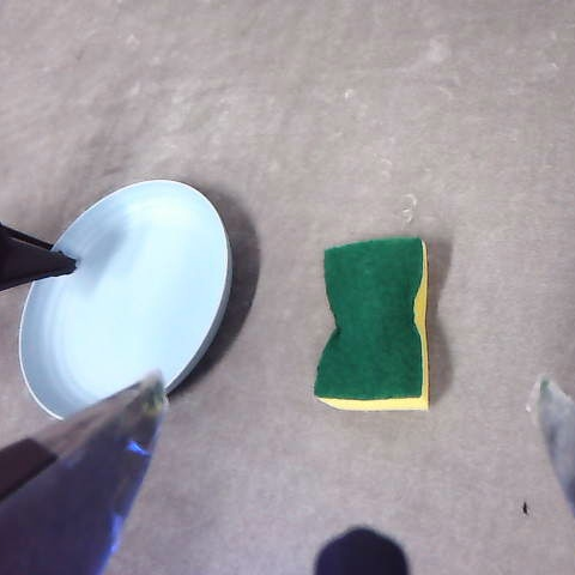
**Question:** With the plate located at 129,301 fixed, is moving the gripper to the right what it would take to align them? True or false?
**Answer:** False.

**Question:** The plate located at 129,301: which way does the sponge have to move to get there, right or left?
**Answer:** Left.

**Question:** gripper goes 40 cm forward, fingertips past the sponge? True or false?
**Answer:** True.

